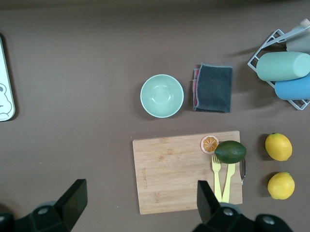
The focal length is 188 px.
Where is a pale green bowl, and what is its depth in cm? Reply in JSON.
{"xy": [162, 95], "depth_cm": 55.8}
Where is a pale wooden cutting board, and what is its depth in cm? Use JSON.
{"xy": [187, 172], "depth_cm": 58.0}
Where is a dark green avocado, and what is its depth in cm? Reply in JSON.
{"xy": [230, 151], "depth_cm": 52.0}
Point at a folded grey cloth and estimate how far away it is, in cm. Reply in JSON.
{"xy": [213, 88], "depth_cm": 55.8}
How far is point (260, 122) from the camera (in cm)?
59.0
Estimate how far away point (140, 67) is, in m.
0.565
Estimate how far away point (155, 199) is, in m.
0.585
